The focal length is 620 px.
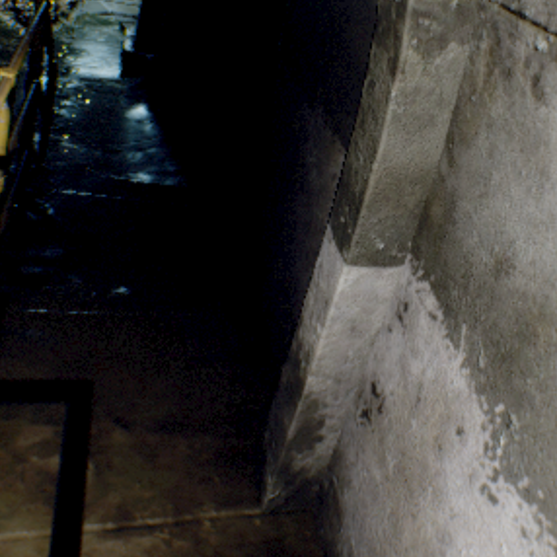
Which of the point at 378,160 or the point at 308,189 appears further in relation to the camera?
the point at 308,189

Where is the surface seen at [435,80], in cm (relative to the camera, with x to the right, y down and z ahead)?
(48, -60, 179)

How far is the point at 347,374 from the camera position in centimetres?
248

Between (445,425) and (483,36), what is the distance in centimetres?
116

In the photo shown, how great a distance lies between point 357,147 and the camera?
209 cm

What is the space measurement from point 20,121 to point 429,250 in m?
2.53

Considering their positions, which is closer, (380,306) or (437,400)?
(437,400)

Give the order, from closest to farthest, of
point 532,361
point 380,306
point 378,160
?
1. point 532,361
2. point 378,160
3. point 380,306

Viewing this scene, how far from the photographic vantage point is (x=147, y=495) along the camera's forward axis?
9.30ft

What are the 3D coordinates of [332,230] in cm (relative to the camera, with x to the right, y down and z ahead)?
(21, -18, 231)

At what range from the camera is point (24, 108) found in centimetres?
373

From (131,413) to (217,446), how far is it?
0.42 m

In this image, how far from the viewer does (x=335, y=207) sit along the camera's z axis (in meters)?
2.28

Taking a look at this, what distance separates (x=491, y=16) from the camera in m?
1.59

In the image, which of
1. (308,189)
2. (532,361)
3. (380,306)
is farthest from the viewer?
(308,189)

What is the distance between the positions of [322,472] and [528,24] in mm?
2044

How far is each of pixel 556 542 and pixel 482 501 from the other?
296mm

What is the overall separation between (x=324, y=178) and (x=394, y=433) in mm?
1354

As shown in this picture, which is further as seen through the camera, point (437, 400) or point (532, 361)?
point (437, 400)

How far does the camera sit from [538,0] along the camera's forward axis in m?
1.36

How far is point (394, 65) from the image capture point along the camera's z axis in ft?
5.82

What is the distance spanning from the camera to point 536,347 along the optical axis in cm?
148

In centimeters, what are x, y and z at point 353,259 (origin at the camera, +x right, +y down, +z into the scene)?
(27, -7, 215)
